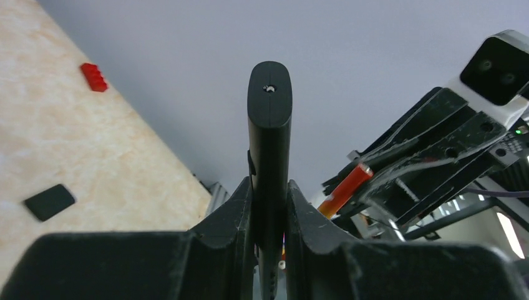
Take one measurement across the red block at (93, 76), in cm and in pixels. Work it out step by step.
Actual size ≈ 7.2 cm
Edge pixels: (86, 63), (102, 92)
Size in pixels = √((102 - 86)² + (92 - 63)²) = 33 px
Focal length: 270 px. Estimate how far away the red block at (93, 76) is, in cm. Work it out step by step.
Depth = focal length · actual size / size in pixels = 270 · 7.2 / 33 = 58.9 cm
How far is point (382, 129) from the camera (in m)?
0.778
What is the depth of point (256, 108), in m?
0.080
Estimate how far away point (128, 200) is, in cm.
53.9
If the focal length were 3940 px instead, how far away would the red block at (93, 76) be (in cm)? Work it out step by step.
Depth = focal length · actual size / size in pixels = 3940 · 7.2 / 33 = 859.6 cm
